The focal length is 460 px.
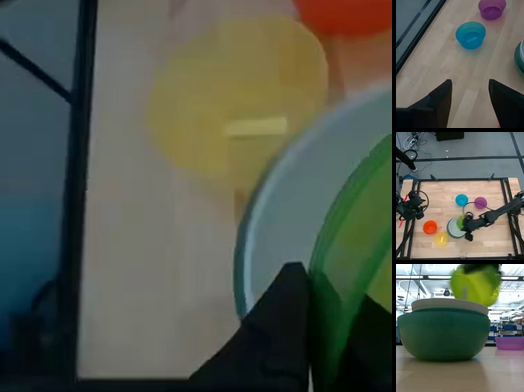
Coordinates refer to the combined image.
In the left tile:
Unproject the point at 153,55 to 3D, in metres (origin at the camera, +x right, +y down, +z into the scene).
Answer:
(-0.035, -0.120, 0.406)

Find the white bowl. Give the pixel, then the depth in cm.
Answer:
(278, 201), 18.7 cm

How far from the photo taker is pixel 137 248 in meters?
0.326

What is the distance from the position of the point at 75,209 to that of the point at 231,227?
0.131m

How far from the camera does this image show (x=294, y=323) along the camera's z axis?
7.2cm

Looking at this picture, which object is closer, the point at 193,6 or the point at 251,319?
the point at 251,319

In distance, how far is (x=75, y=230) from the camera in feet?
1.164

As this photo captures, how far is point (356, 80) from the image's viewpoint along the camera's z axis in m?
0.305

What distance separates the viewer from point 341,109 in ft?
0.620

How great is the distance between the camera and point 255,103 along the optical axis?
331 mm

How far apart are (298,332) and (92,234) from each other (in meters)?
0.292

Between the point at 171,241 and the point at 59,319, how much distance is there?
9.1 cm

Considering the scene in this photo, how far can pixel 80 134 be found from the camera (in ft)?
1.320

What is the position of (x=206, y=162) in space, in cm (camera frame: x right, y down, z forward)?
(0.9, -2.3, 32.9)

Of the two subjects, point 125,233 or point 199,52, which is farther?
point 199,52

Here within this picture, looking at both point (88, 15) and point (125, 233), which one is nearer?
point (125, 233)

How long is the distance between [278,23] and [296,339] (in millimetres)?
331

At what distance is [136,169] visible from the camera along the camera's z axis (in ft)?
1.168
